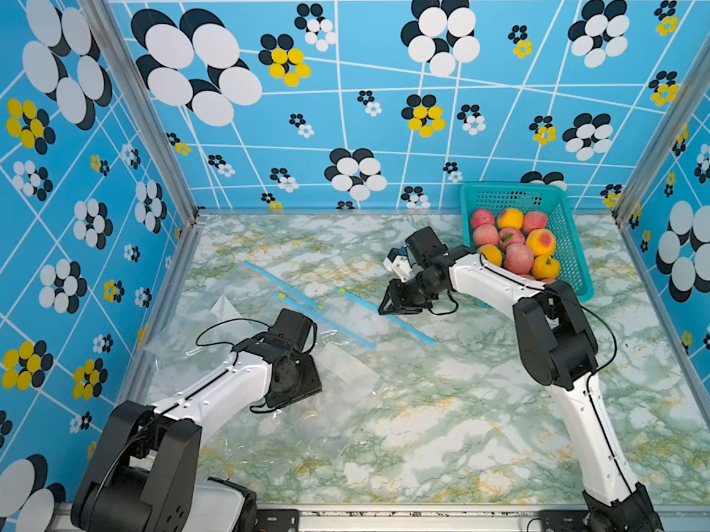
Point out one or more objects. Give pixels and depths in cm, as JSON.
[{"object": "yellow peach in basket", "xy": [512, 217], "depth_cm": 113.9}, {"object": "orange red peach in basket", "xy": [541, 241], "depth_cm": 107.8}]
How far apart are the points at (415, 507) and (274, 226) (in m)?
0.74
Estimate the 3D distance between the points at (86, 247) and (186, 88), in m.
0.40
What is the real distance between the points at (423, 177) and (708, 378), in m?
0.78
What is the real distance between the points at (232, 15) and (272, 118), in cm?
23.3
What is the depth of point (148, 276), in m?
1.10
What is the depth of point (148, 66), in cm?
94.5
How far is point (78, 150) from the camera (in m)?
0.83
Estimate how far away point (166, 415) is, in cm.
46.4
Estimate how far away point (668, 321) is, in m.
1.07
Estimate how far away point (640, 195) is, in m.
1.18
